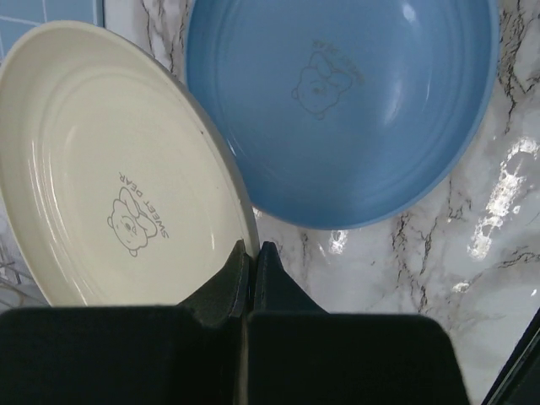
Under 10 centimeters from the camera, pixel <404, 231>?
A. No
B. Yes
A
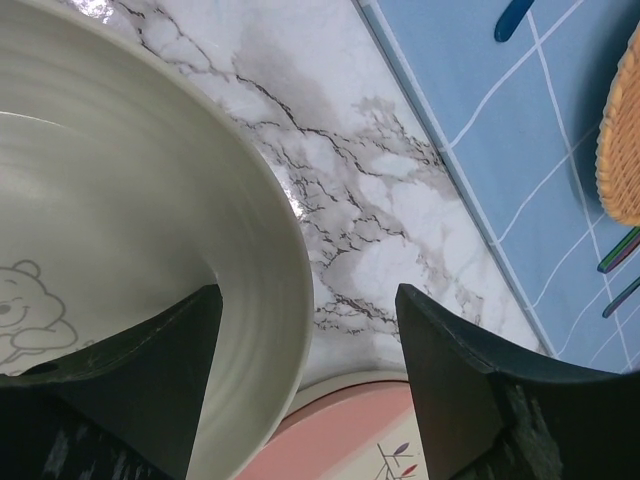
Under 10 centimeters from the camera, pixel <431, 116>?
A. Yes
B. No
B
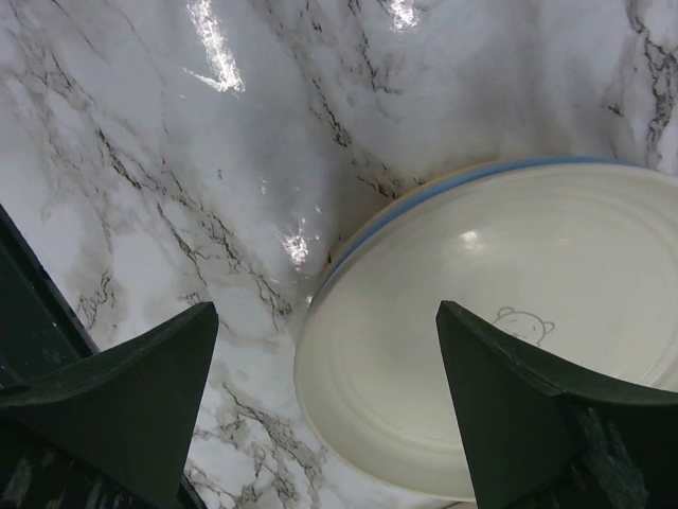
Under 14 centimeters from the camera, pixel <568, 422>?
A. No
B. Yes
B
